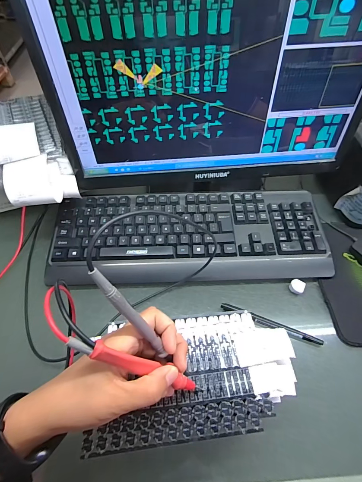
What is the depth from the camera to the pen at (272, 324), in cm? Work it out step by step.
Edge pixels: (220, 305), (323, 345)
True size across the line of sight ≈ 15.3 cm
Apparent size = sqrt((323 - 220)^2 + (345 - 305)^2) = 110 px
Focal length ≈ 260 px
Distance from the camera = focal length * true size / apparent size = 260 * 15.3 / 110 = 36.2 cm
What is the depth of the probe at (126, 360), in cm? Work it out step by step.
Edge pixels: (68, 339), (201, 390)
True size across the line of sight ≈ 12.0 cm
Apparent size = sqrt((201 - 68)^2 + (390 - 339)^2) = 142 px
Distance from the camera = focal length * true size / apparent size = 260 * 12.0 / 142 = 22.0 cm
